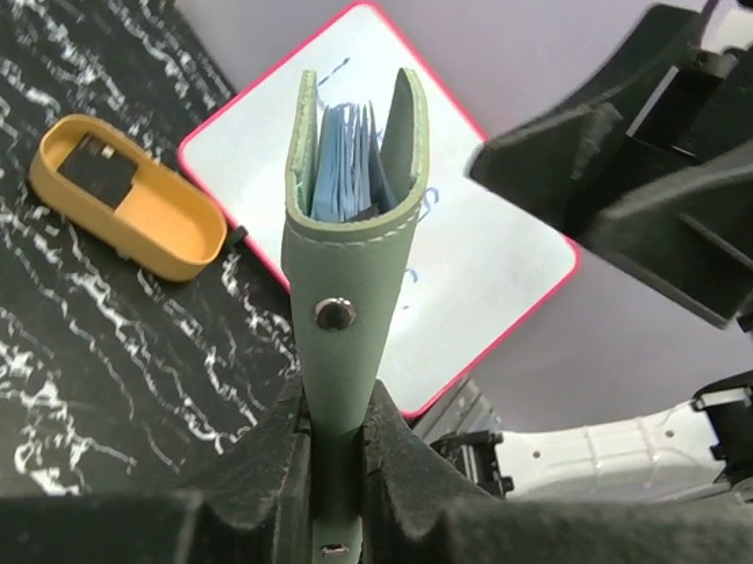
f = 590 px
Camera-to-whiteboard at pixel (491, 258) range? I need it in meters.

0.705

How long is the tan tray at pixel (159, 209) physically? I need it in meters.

0.194

